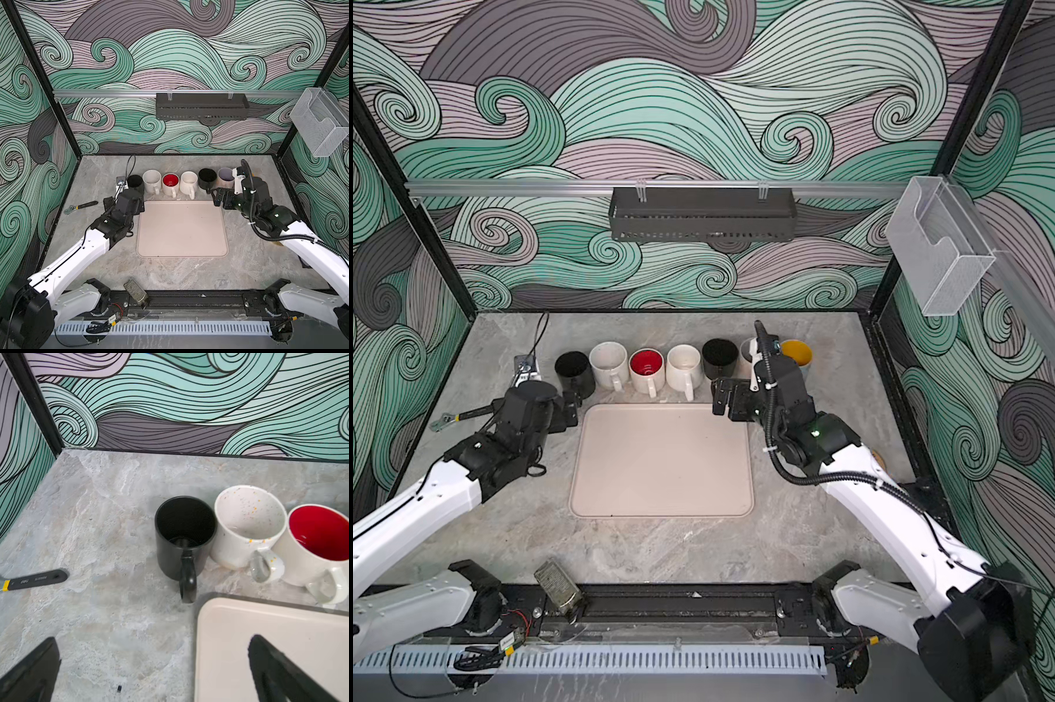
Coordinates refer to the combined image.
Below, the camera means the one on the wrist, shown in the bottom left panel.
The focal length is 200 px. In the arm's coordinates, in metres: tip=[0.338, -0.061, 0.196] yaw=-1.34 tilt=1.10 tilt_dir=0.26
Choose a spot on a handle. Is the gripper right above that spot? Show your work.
Handle: pixel (188, 583)
Where the gripper would land: (160, 672)
Gap right in the picture ≈ 0.038 m
Gap up in the picture ≈ 0.077 m
Picture right, in the arm's axes = (cos(yaw), sin(yaw)) = (cos(-1.34), sin(-1.34)) = (0.229, -0.973)
Picture up, in the arm's axes = (-sin(yaw), cos(yaw)) = (0.973, 0.229)
Move = gap right × picture right + gap up × picture up = 0.038 × (0.229, -0.973) + 0.077 × (0.973, 0.229) = (0.084, -0.019) m
Target = tip + move = (0.338, -0.061) + (0.084, -0.019) = (0.422, -0.080) m
Distance to move = √(0.084² + (-0.019)²) = 0.086 m
Lined up (within 0.02 m)? 0.086 ≥ 0.02, so no
